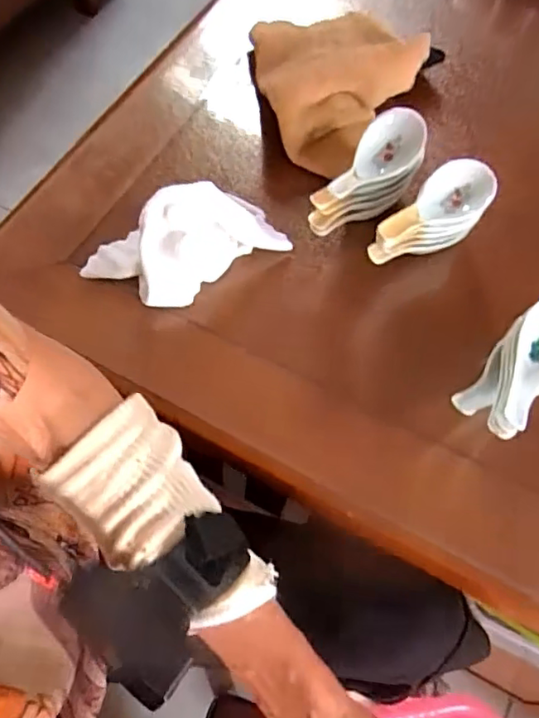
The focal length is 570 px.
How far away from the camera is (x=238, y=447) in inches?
15.85

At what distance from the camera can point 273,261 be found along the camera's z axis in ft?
1.617

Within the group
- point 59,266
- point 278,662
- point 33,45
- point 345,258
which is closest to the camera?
point 278,662

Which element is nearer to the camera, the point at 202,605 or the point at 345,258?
the point at 202,605

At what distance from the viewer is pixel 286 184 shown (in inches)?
21.50

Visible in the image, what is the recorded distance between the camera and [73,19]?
1.536 metres

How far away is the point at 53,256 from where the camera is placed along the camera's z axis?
472mm

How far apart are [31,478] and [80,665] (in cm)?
13.7

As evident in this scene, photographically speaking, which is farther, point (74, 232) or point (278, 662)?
point (74, 232)

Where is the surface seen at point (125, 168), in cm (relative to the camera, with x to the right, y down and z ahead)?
(-13.3, -17.3, 53.5)

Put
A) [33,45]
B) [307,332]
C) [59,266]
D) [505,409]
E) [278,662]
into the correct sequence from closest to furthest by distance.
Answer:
[278,662] → [505,409] → [59,266] → [307,332] → [33,45]

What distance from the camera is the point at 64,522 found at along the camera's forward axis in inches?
15.92

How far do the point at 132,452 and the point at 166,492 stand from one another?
0.028m

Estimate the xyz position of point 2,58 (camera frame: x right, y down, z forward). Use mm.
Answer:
(-706, -786, 1542)

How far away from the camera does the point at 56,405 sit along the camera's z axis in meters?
0.279

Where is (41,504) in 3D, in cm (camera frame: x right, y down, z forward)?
(-16.5, 10.6, 39.8)

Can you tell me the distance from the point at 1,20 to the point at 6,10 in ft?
0.089

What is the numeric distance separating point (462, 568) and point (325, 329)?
0.268 m

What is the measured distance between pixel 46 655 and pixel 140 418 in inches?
6.65

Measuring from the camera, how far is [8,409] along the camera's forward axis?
0.883 feet

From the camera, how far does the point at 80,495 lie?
29.0cm

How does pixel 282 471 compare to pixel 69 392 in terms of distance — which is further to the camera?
pixel 282 471

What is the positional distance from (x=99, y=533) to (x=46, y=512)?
12.1 centimetres
